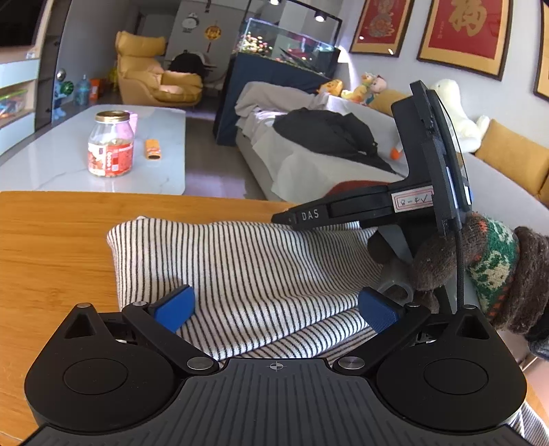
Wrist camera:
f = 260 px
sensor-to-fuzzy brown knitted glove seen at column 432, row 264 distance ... 13.9 cm
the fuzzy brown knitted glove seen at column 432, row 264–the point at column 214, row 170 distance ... 172.4 cm
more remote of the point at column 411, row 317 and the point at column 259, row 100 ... the point at column 259, row 100
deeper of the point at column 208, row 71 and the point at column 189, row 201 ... the point at column 208, row 71
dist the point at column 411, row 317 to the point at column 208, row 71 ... 456.5 cm
